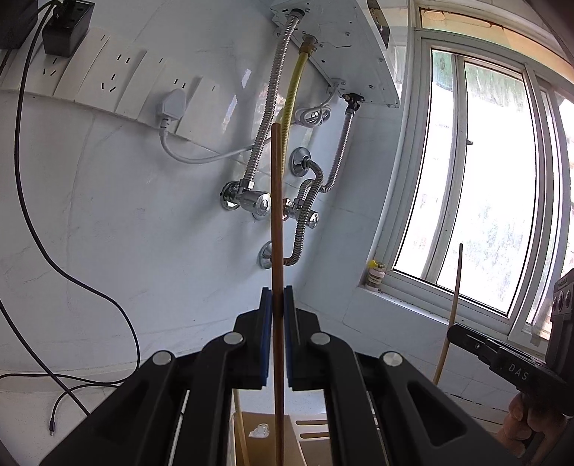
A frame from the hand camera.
Looking through the camera, the spot at <162, 363> is about 6.1 cm away.
Looking through the camera, the spot at <452, 354> is about 41.2 cm away.
Looking through the camera, the spot at <456, 333> is about 15.5 cm away.
Looking through the camera, the spot at <343, 114> is about 55.2 cm away.
Looking through the camera, the spot at <354, 233> is about 60.9 cm away.
